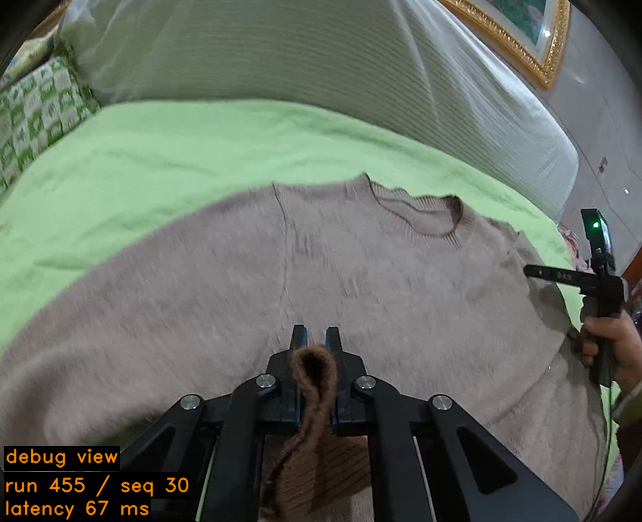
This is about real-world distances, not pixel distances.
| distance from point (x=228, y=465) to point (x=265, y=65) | 0.404 metres |
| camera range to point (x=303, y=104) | 0.303 metres |
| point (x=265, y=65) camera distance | 0.260 metres |
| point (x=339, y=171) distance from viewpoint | 0.299 metres |
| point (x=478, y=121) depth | 0.365 metres |
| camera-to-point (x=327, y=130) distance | 0.325 metres |
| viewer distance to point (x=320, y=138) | 0.330 metres |
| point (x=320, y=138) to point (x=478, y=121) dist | 0.348 metres |
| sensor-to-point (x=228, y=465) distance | 0.041 metres |
